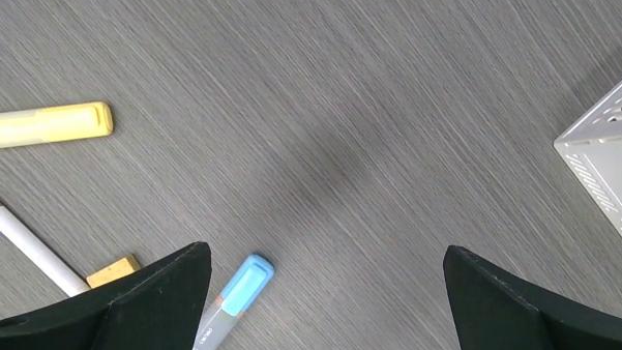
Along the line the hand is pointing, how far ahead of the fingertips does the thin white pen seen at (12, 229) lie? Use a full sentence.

Along the gripper's pointing direction, the thin white pen seen at (12, 229) lies ahead of the fingertips by 8.5 cm.

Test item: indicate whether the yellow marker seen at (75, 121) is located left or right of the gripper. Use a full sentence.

With respect to the fingers, the yellow marker seen at (75, 121) is located on the left.

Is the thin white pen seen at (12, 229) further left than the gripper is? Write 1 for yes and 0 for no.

1

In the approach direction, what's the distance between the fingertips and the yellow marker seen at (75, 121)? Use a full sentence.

In the gripper's forward direction, the gap from the tips to the yellow marker seen at (75, 121) measures 13.7 cm.

